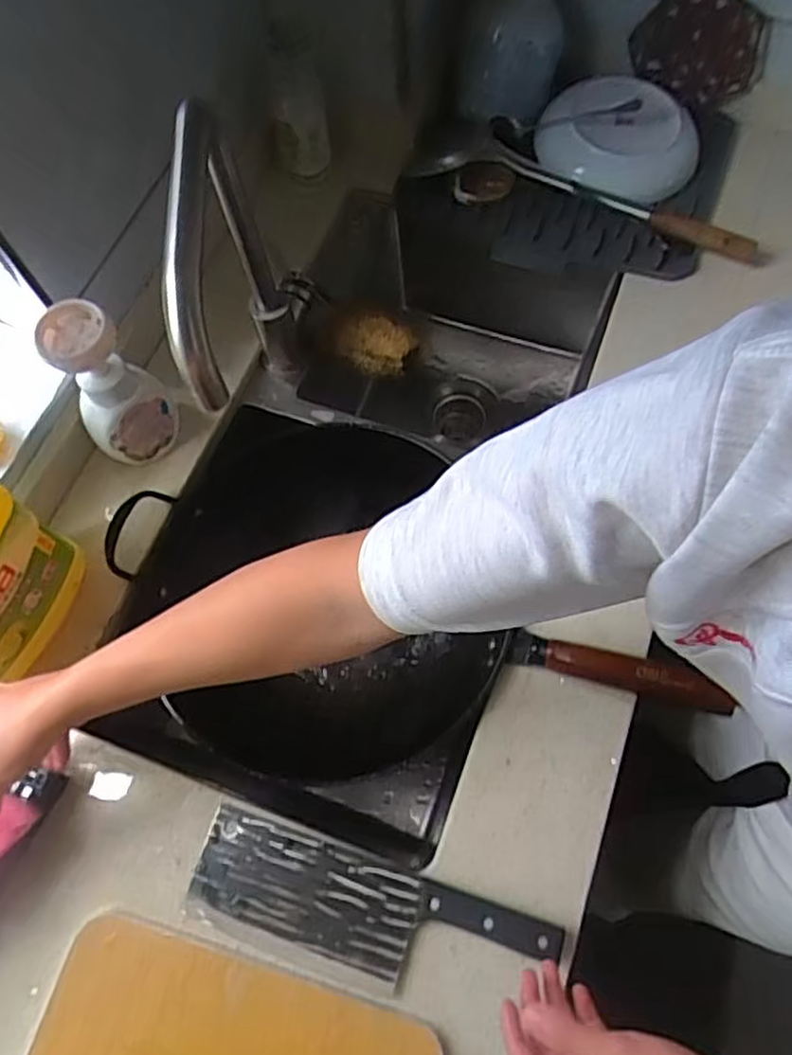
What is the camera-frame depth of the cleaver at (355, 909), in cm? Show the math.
Opposite edges: (207, 834), (557, 961)
Physical size across the line of sight ≈ 28.9 cm
Size in pixels = √((557 − 207)² + (961 − 834)²) = 372 px
Focal length ≈ 700 px
Depth = focal length × physical size / size in pixels = 700 × 28.9 / 372 = 54.4 cm
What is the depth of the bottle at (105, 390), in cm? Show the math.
Opposite edges: (44, 313), (165, 455)
Physical size across the line of sight ≈ 17.2 cm
Size in pixels = √((165 − 44)² + (455 − 313)²) = 187 px
Depth = focal length × physical size / size in pixels = 700 × 17.2 / 187 = 64.4 cm
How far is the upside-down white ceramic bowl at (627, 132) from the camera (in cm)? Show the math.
Opposite edges: (533, 140), (699, 140)
Physical size across the line of sight ≈ 19.7 cm
Size in pixels = 699 − 533 = 166 px
Depth = focal length × physical size / size in pixels = 700 × 19.7 / 166 = 83.1 cm
